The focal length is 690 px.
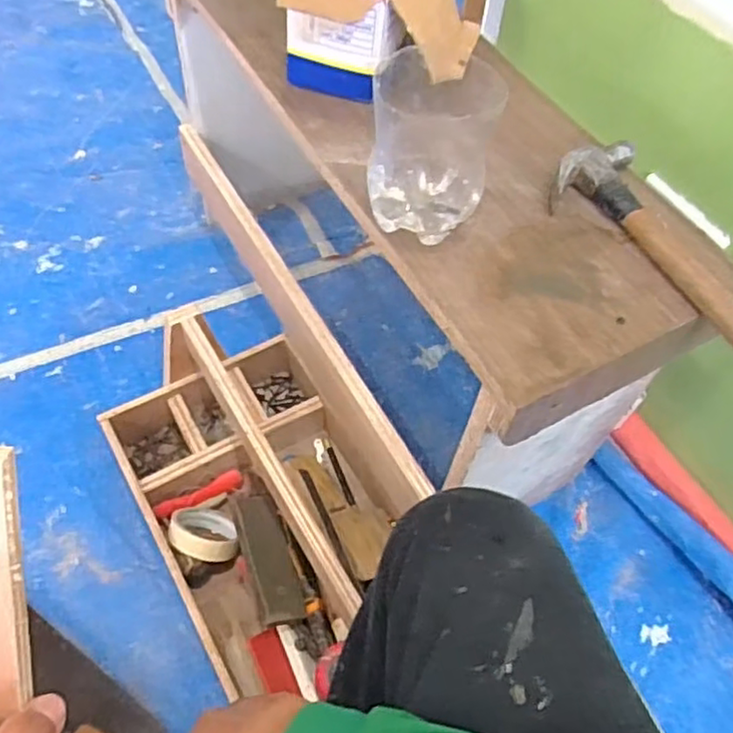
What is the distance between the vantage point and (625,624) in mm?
833

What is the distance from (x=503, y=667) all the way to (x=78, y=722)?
0.525 m

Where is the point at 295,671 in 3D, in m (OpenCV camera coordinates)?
(-0.077, 0.331, 0.746)

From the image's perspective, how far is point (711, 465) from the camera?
88.5cm

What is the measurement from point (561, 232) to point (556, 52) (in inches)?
14.28

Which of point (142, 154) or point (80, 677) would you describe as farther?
point (142, 154)

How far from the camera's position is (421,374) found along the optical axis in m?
1.021

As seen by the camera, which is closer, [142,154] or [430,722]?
[430,722]

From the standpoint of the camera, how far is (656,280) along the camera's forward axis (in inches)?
21.87

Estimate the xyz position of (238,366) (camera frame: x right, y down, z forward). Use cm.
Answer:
(-16.9, 0.1, 90.6)

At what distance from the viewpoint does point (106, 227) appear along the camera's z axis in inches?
44.19

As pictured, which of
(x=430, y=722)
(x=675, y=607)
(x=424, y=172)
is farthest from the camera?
(x=675, y=607)

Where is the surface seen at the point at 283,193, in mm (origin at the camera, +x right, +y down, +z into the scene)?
(-140, -291, 1153)

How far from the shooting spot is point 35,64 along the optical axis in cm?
133.1

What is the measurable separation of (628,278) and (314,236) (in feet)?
2.212

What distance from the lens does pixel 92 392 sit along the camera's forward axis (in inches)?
37.60

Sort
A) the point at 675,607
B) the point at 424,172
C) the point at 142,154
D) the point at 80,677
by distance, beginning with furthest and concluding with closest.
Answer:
the point at 142,154, the point at 675,607, the point at 80,677, the point at 424,172

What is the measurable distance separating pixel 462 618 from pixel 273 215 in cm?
83.9

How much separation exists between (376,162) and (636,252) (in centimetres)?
23.0

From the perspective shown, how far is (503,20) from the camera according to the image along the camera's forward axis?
2.873ft

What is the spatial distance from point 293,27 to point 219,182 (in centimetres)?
33.4

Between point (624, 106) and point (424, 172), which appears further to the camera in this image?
point (624, 106)

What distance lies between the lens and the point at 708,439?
87.8cm
